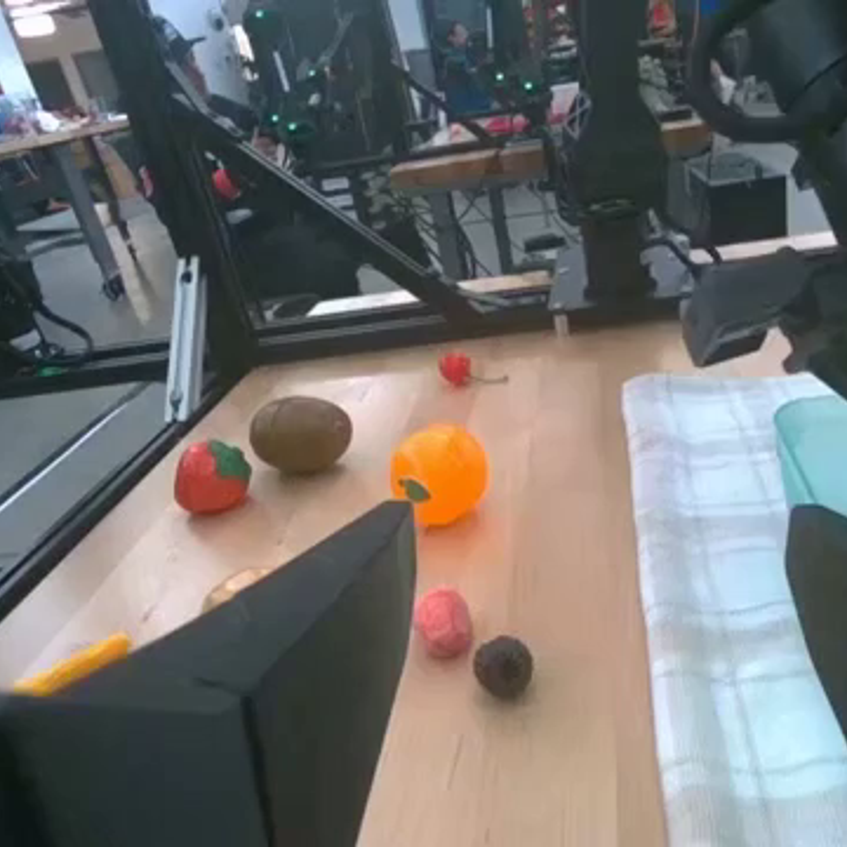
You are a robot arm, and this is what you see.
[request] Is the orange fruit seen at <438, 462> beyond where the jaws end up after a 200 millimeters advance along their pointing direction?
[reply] Yes.
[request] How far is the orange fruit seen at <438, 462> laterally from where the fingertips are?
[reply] About 6.3 centimeters to the left, I think.
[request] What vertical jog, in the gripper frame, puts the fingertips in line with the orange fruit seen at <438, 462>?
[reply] Go 10.7 centimeters down.
